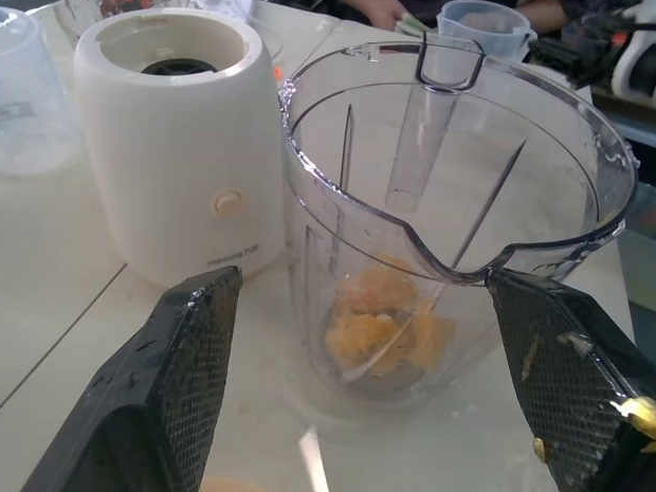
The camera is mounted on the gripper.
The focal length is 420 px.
1. What depth does the camera see the surface at (601,325) at?
0.067 m
2. What depth does the camera see the surface at (34,122) at?
0.345 m
3. What depth does the camera see the surface at (508,271) at?
0.093 m
4. What depth does the camera see the surface at (316,438) at?
0.247 m
5. What depth does the camera see the surface at (319,400) at?
0.260 m
6. What depth does the camera see the surface at (410,78) at?
0.205 m
7. What is the true 3D distance from the surface at (576,184) to the surface at (34,122)?
0.398 m
8. Where along the depth axis is the surface at (576,184), counting from the camera?
0.167 m
